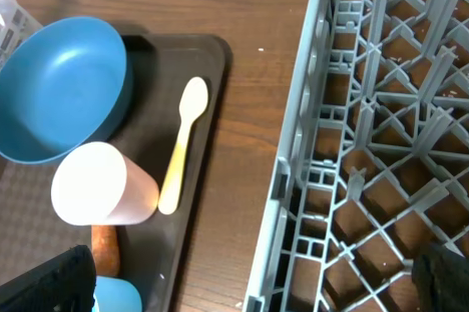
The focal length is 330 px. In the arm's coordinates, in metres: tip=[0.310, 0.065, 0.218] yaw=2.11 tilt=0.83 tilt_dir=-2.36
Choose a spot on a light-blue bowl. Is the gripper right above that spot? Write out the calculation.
Light-blue bowl: at (58, 99)
Going straight down, the gripper lands at: (310, 276)
Error right in the image ≈ -0.327 m
Error up in the image ≈ 0.227 m
Image right, in the arm's axes = (cos(yaw), sin(yaw)) = (cos(2.11), sin(2.11)) = (-0.513, 0.858)
Image up, in the arm's axes = (-sin(yaw), cos(yaw)) = (-0.858, -0.513)
Move = error right · image right + error up · image up = -0.327 · (-0.513, 0.858) + 0.227 · (-0.858, -0.513) = (-0.027, -0.397) m
Goal = tip + move = (0.310, 0.065) + (-0.027, -0.397) = (0.283, -0.332) m
Distance to move = √((-0.027)² + (-0.397)²) = 0.398 m
Lined up (within 0.02 m)? 0.398 ≥ 0.02, so no
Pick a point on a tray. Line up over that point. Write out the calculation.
Tray: at (14, 235)
Going straight down, the gripper lands at: (310, 276)
Error right in the image ≈ -0.352 m
Error up in the image ≈ 0.045 m
Image right, in the arm's axes = (cos(yaw), sin(yaw)) = (cos(2.11), sin(2.11)) = (-0.513, 0.858)
Image up, in the arm's axes = (-sin(yaw), cos(yaw)) = (-0.858, -0.513)
Move = error right · image right + error up · image up = -0.352 · (-0.513, 0.858) + 0.045 · (-0.858, -0.513) = (0.142, -0.325) m
Goal = tip + move = (0.310, 0.065) + (0.142, -0.325) = (0.452, -0.260) m
Distance to move = √(0.142² + (-0.325)²) = 0.355 m
Lined up before the move (within 0.02 m)? 0.355 ≥ 0.02, so no
